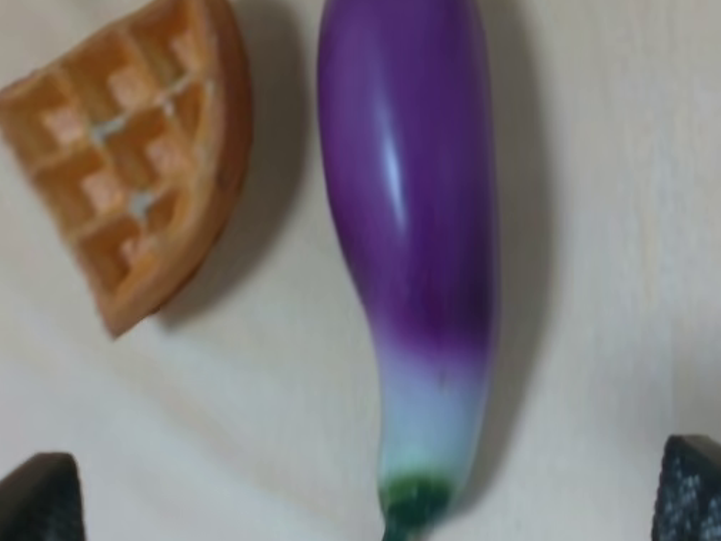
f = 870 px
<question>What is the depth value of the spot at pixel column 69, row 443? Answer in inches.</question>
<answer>11.6 inches</answer>
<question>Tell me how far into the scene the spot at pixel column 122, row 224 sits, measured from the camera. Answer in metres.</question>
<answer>0.253 metres</answer>
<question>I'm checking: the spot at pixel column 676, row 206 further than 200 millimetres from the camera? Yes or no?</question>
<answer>Yes</answer>
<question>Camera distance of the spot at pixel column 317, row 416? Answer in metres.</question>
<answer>0.289 metres</answer>
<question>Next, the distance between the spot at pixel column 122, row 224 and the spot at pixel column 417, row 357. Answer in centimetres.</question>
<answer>9.4 centimetres</answer>
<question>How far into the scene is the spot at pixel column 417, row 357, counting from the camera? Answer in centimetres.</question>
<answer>24.3 centimetres</answer>
